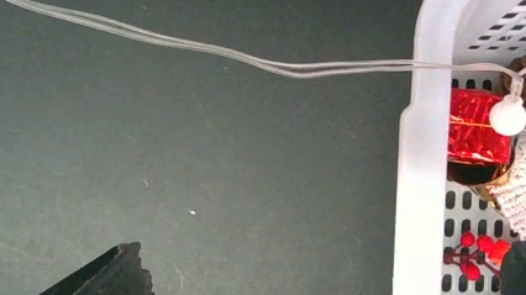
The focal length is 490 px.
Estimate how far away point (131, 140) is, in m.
0.27
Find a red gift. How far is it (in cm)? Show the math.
Location: (474, 145)
Opposite edges: (479, 90), (479, 163)
Apparent size = 163 - 90 = 73 px
Physical size ≈ 3.5 cm
Depth = focal length * physical size / apparent size = 490 * 3.5 / 73 = 23.5 cm
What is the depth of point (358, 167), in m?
0.27
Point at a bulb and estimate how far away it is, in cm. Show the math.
Location: (508, 114)
Opposite edges: (508, 95), (508, 135)
Apparent size = 135 - 95 = 40 px
Physical size ≈ 1.9 cm
Depth = focal length * physical size / apparent size = 490 * 1.9 / 40 = 23.3 cm
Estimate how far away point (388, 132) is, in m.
0.27
